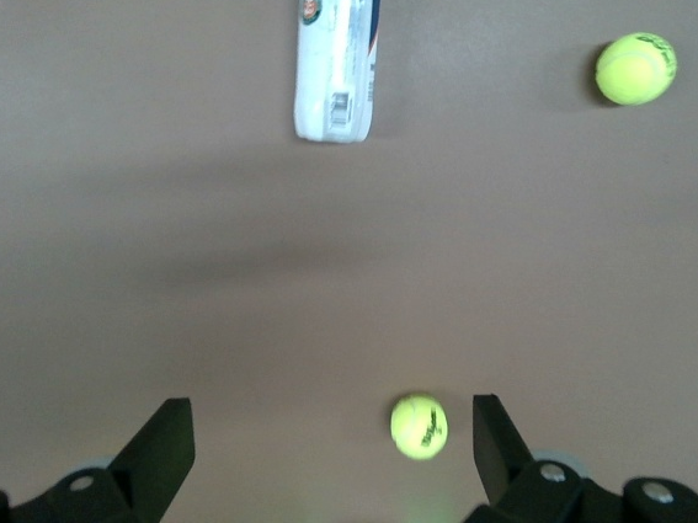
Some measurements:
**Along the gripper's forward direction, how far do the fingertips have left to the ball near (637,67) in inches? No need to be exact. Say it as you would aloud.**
Twelve inches.

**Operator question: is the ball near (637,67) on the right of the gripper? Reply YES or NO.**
YES.

